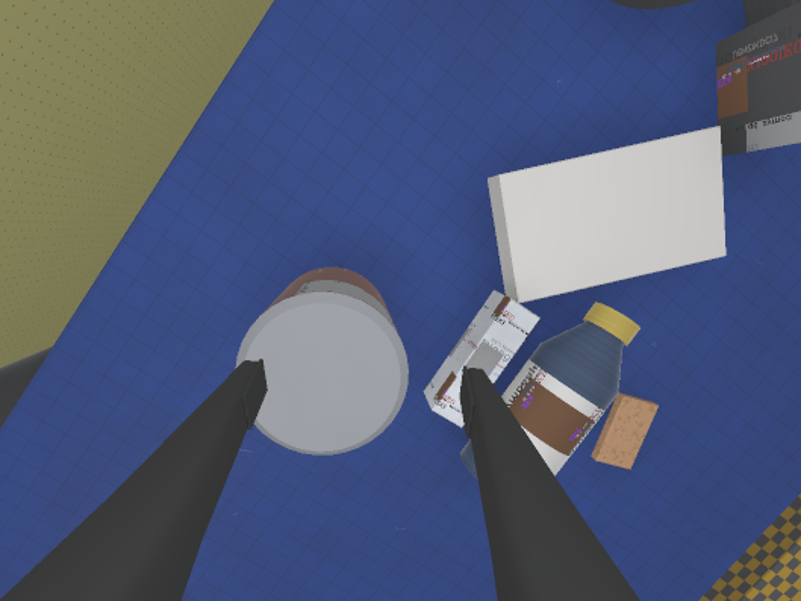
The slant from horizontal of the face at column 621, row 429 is 1°.
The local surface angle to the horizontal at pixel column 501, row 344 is 0°.
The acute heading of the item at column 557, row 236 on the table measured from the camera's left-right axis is 12°.
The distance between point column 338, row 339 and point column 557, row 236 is 0.163 metres.
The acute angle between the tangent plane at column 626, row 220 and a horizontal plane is 0°.
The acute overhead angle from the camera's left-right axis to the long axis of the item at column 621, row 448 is 72°.
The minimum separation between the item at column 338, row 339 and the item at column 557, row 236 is 0.081 metres.
